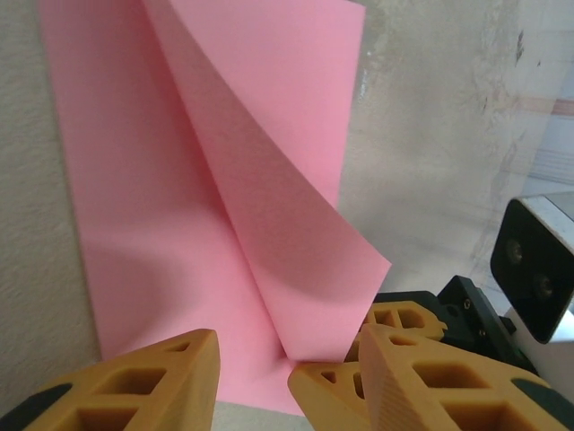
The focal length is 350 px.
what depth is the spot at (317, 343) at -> 13.4 cm
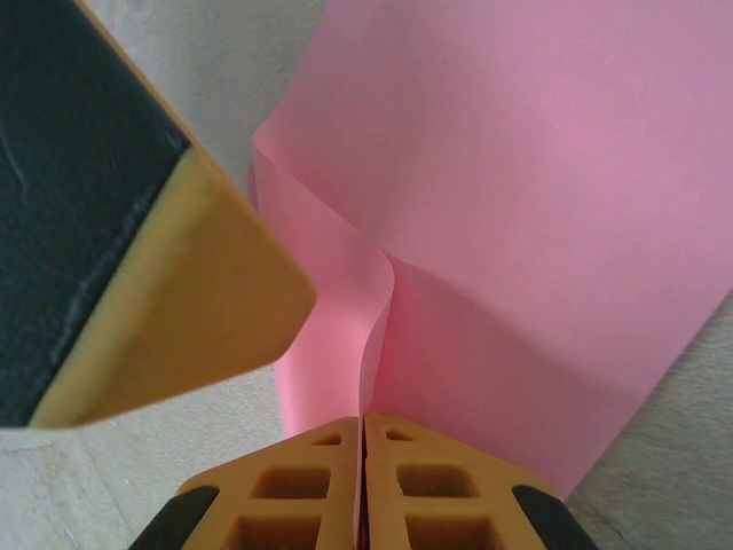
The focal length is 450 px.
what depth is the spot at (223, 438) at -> 11.7 cm
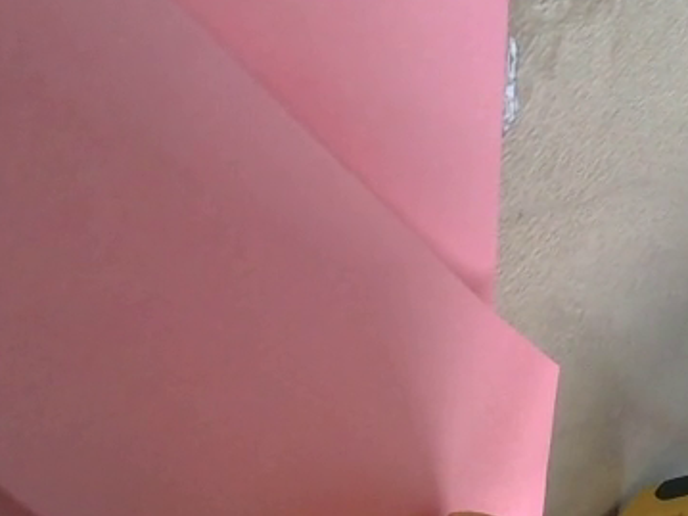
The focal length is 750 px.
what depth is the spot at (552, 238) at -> 10.8 cm
